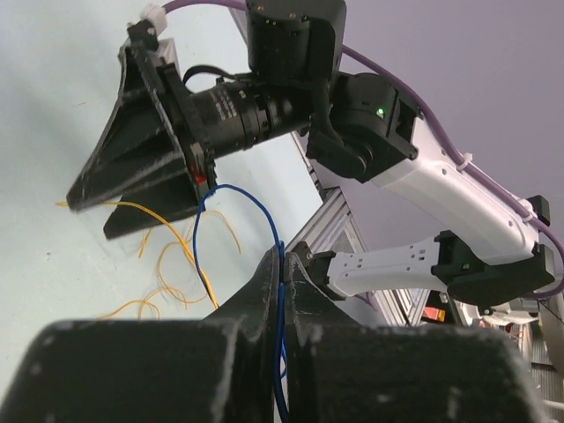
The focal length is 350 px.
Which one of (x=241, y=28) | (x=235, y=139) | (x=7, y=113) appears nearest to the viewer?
(x=235, y=139)

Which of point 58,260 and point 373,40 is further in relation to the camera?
point 373,40

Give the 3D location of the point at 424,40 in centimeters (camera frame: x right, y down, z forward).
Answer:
(25.5, -31.9, 62.5)

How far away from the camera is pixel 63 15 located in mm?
457

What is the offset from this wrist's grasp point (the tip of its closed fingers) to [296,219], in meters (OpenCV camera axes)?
(0.027, -0.005, 0.614)

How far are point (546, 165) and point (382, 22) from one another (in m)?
0.405

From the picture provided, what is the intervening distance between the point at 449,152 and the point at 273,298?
276mm

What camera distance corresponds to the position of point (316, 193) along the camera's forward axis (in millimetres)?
831

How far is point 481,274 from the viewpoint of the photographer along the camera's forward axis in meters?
0.373

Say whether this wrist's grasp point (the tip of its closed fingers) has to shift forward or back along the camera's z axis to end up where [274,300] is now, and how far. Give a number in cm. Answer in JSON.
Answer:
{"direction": "back", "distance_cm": 5.9}

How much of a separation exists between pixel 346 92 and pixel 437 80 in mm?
469

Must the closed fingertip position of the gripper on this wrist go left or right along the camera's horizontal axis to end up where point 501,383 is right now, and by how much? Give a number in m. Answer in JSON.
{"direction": "right", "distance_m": 0.021}

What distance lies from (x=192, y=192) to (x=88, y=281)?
0.807 ft

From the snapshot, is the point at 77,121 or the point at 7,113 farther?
the point at 77,121

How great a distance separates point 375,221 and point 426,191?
604 mm

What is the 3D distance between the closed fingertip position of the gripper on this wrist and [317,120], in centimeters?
14.8

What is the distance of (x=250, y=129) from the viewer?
0.904ft

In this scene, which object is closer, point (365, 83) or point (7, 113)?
point (365, 83)

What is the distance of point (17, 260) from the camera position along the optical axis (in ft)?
1.272

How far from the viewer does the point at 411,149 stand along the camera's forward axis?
0.915 feet

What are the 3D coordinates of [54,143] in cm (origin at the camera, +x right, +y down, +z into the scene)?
(-29.1, -9.0, 42.9)

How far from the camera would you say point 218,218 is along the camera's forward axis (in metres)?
0.604

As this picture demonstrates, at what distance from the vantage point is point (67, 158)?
0.439 m

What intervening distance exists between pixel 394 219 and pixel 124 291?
0.644 meters

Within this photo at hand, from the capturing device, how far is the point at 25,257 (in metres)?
0.393

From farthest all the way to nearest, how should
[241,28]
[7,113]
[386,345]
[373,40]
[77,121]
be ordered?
[241,28] → [373,40] → [77,121] → [7,113] → [386,345]

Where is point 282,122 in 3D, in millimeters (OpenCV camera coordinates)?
(-2, -77, 286)
